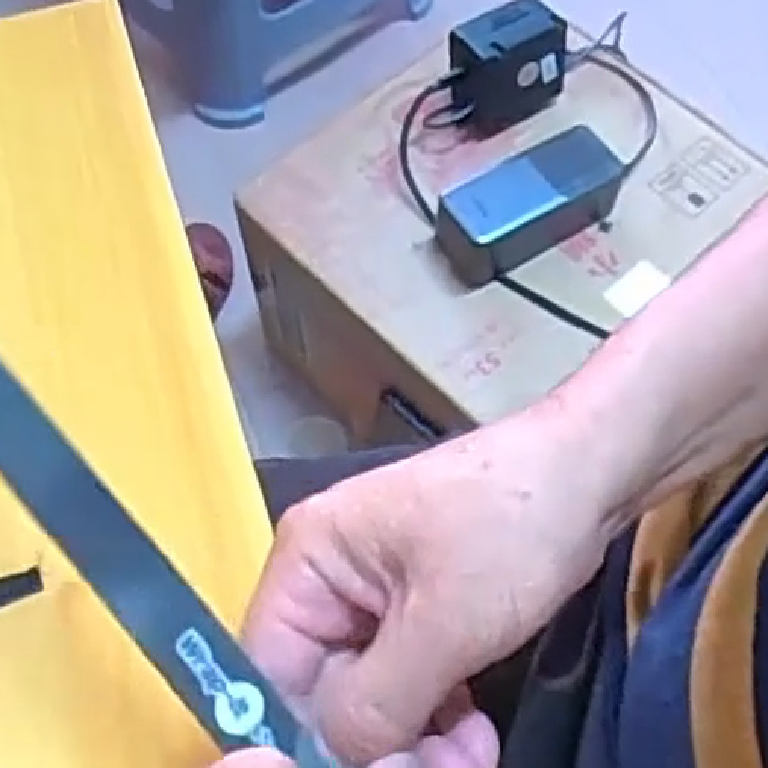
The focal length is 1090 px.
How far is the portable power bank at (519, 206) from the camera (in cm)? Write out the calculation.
Edge pixels: (441, 252), (616, 155)
Actual size ≈ 14.1 cm
Size in pixels = √((616 - 441)² + (252 - 155)²) = 200 px
Distance from the camera = focal length × actual size / size in pixels = 1090 × 14.1 / 200 = 76.8 cm
